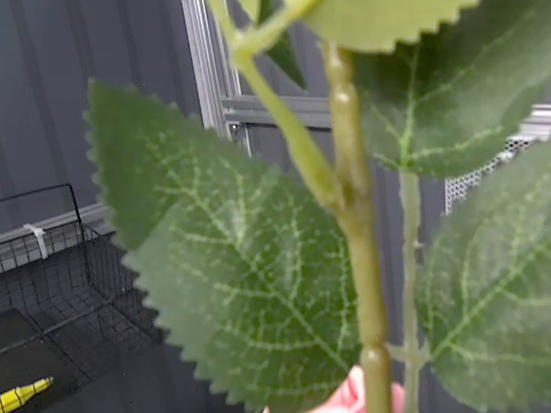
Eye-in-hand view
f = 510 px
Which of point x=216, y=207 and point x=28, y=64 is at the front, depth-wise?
point x=216, y=207

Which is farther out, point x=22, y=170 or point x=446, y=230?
point x=22, y=170

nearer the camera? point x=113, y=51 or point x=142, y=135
point x=142, y=135

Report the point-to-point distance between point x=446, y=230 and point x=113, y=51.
approximately 68.3 centimetres

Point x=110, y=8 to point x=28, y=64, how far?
approximately 11.7 centimetres

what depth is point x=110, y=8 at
approximately 68.8 centimetres

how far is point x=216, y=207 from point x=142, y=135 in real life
approximately 1.4 centimetres

